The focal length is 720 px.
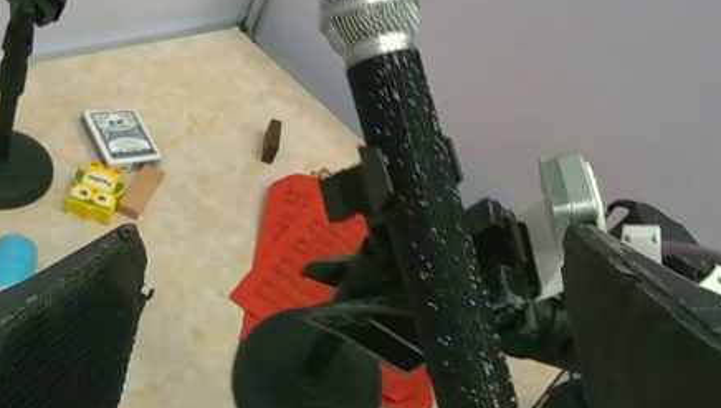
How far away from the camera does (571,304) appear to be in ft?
0.47

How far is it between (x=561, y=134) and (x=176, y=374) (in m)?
0.57

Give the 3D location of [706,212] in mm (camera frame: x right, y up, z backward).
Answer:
(414, -9, -858)

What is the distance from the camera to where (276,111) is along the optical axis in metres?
1.02

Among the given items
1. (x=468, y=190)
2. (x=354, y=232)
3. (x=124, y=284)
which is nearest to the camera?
(x=124, y=284)

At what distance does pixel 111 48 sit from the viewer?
98.0 centimetres

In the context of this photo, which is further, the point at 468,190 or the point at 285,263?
the point at 468,190

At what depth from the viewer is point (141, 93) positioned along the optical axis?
92.5cm

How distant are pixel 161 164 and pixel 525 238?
55.3 cm

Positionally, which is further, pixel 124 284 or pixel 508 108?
pixel 508 108

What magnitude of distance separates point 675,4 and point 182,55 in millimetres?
659

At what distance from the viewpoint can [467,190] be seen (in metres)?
1.05

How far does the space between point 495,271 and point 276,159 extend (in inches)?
23.23

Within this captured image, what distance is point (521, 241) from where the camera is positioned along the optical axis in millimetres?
413

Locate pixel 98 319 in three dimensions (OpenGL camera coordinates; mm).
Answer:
(-44, -19, -122)

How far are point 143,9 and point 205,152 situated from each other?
10.50 inches

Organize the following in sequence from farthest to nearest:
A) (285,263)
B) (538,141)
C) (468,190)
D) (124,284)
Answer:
(468,190) → (538,141) → (285,263) → (124,284)

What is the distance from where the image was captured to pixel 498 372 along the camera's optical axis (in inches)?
13.71

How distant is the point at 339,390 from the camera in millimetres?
519

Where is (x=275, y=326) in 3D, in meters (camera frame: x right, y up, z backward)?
(-0.062, -0.088, -0.528)

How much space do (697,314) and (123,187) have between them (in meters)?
0.74

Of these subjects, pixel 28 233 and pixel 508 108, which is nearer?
pixel 28 233

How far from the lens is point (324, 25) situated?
0.35m
